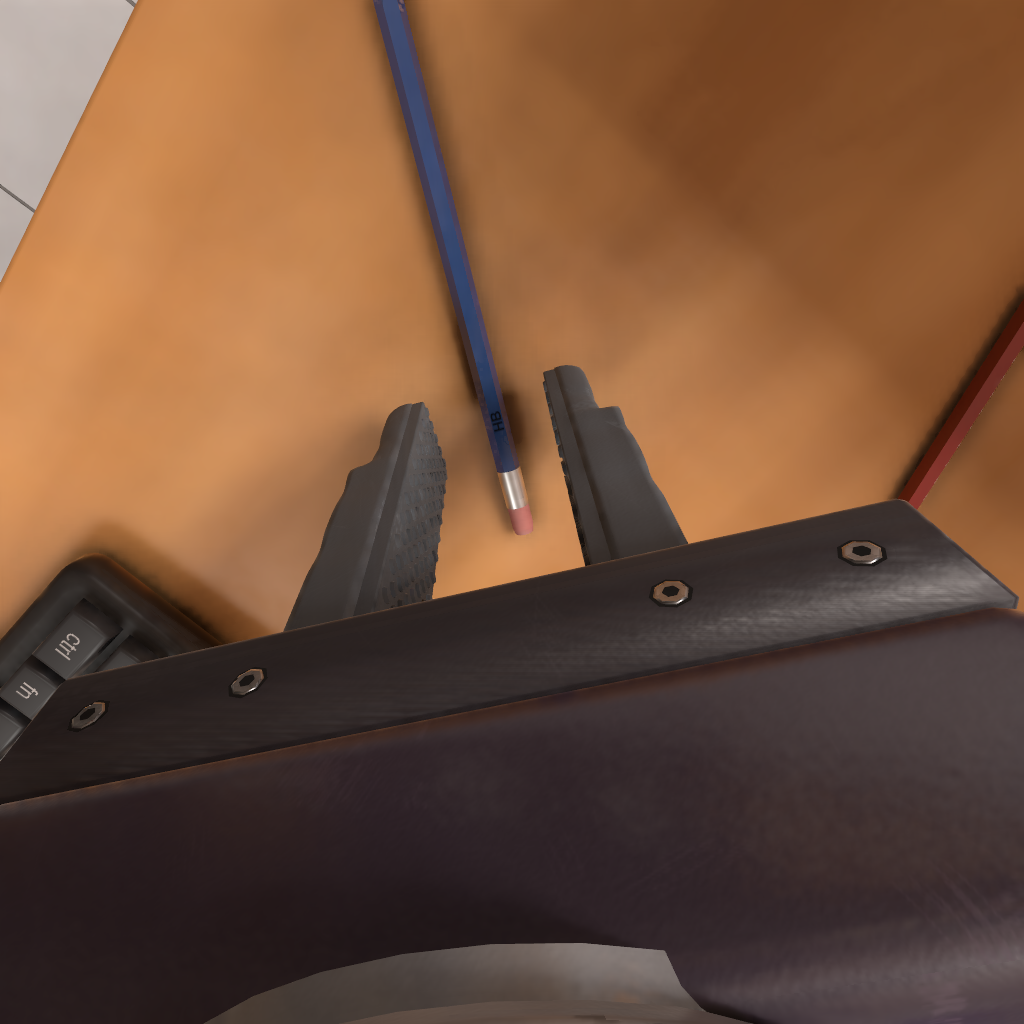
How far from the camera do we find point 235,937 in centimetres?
4.7

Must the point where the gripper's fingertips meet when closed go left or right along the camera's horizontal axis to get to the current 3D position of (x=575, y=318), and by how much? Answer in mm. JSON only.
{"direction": "right", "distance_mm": 25}

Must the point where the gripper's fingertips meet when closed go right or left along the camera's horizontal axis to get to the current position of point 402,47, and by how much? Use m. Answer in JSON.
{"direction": "left", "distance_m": 0.023}

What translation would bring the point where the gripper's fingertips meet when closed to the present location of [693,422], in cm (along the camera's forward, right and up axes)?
(1.8, 6.5, 0.3)

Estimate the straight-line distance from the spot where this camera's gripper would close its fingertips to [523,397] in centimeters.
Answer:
2.1

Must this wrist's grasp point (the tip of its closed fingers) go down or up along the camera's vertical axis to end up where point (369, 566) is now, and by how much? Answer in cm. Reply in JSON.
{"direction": "down", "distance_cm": 3.6}

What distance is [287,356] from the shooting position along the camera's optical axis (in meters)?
0.20

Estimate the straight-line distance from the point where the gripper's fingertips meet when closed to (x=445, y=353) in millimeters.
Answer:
30

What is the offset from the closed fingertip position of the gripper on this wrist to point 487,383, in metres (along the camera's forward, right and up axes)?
(0.007, -0.002, 0.013)

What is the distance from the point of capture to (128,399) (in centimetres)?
20.0

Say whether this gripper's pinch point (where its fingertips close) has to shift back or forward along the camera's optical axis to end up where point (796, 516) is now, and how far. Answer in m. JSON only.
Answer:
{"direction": "forward", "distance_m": 0.030}

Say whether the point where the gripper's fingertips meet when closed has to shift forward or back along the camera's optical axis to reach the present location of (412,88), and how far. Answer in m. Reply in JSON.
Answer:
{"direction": "back", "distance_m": 0.021}

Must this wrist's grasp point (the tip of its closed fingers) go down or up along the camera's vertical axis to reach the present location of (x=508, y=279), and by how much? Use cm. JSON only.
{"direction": "up", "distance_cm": 4.4}

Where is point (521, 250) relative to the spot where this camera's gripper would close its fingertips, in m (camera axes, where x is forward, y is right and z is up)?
(0.000, 0.008, 0.051)

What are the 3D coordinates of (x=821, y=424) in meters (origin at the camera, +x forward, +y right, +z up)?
(0.202, 0.101, 0.029)

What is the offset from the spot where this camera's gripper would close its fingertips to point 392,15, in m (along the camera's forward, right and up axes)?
(-0.026, -0.025, 0.100)

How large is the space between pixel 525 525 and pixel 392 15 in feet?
0.47

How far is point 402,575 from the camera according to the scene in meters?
0.12
